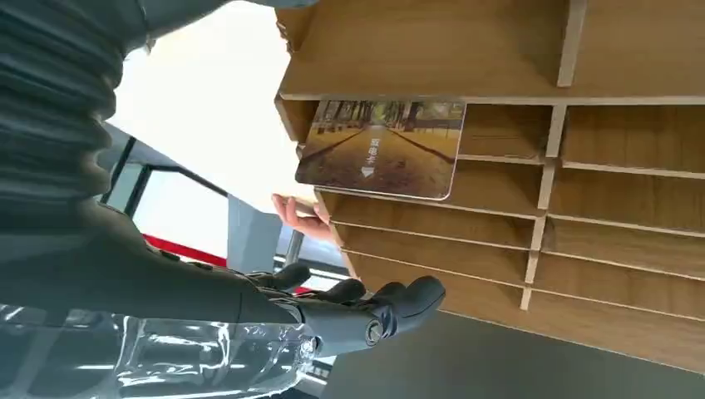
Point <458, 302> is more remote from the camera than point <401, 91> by 83 millimeters.
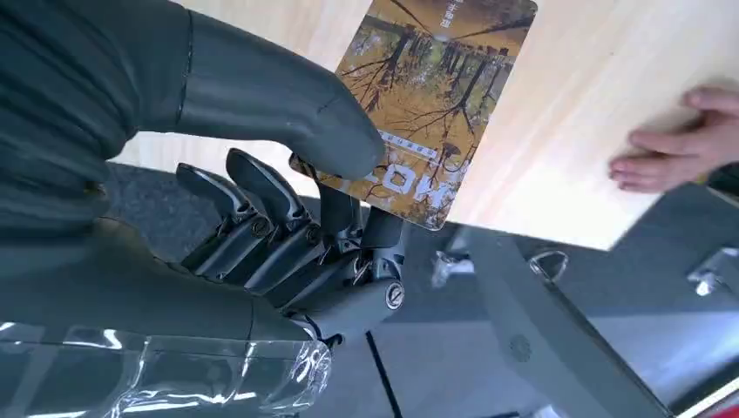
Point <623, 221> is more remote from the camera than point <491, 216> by 94 millimeters.
